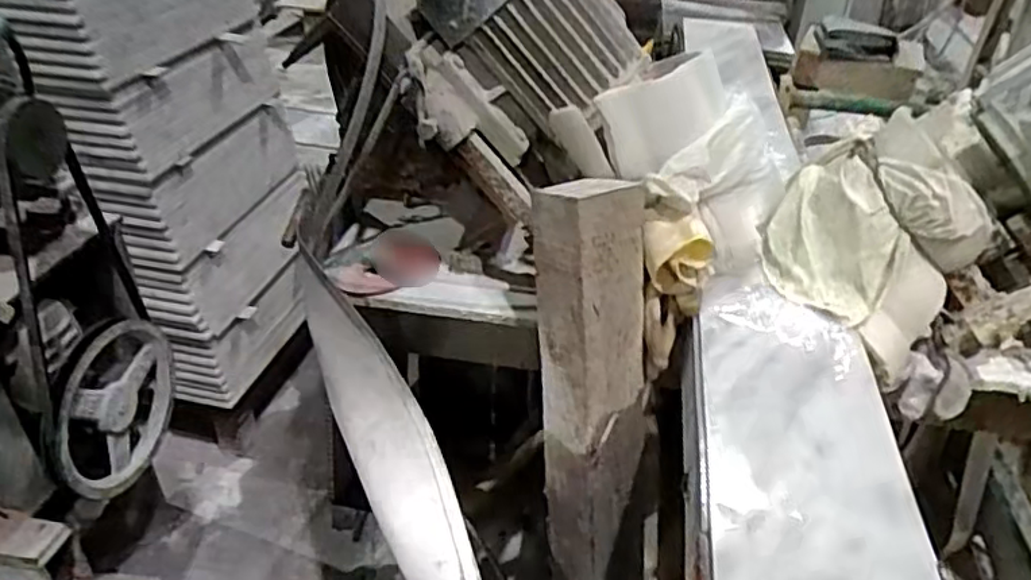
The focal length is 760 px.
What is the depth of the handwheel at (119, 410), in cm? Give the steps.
Opposite edges: (122, 319), (104, 501)
True span ≈ 20.7 cm
Span in the image = √((122 - 104)² + (501 - 319)²) = 183 px
Distance = focal length · true span / span in the image = 760 · 20.7 / 183 = 86.0 cm
